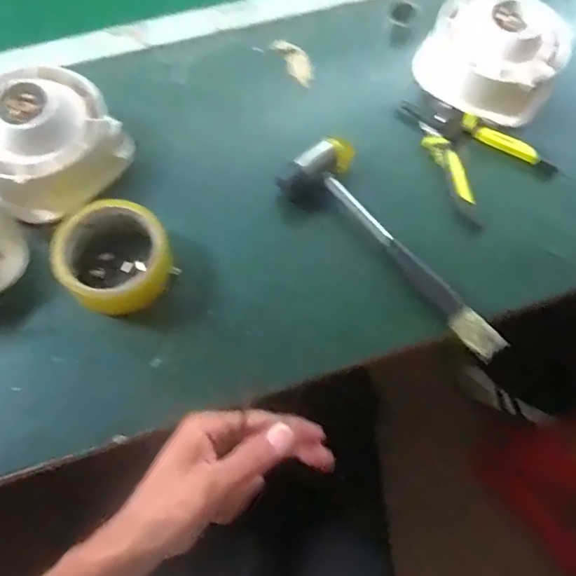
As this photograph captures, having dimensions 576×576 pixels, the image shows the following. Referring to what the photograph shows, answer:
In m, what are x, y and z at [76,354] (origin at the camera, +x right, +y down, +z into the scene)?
(-0.187, 0.059, 0.475)

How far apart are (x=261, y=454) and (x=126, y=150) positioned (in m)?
0.35

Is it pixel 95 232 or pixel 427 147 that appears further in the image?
pixel 427 147

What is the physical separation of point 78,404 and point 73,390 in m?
0.01

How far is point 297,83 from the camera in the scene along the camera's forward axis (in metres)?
0.59

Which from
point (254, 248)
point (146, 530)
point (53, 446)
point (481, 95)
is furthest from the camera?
point (481, 95)

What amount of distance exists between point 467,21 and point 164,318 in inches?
16.84

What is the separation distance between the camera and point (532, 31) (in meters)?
0.53

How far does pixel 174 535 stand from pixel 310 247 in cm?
27.9

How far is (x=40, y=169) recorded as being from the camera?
19.31 inches

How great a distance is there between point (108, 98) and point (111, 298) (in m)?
0.25

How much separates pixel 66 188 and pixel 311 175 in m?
0.23

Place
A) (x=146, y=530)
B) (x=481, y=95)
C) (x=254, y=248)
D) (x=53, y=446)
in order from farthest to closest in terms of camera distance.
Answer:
1. (x=481, y=95)
2. (x=254, y=248)
3. (x=53, y=446)
4. (x=146, y=530)

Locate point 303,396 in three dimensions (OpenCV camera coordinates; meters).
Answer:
(0.014, 0.094, 0.465)

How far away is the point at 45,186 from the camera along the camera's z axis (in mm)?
499

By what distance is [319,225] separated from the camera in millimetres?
517

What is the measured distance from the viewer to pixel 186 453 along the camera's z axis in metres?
0.34

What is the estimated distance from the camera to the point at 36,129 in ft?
1.61

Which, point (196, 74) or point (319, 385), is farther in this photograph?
point (196, 74)

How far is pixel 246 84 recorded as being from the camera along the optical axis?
584 millimetres

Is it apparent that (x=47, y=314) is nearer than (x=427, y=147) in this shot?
Yes

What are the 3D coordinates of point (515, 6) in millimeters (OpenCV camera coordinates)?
(228, -282, 540)

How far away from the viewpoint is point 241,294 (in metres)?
0.50
